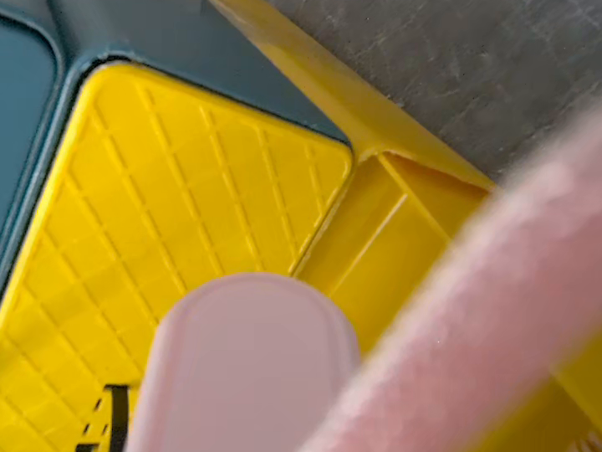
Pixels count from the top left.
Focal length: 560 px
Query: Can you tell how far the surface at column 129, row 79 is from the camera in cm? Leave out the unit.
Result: 10.0
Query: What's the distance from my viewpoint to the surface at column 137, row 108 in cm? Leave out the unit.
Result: 10.5
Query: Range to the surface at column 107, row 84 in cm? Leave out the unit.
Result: 9.9
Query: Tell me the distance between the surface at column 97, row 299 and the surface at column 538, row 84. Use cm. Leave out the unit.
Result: 15.5
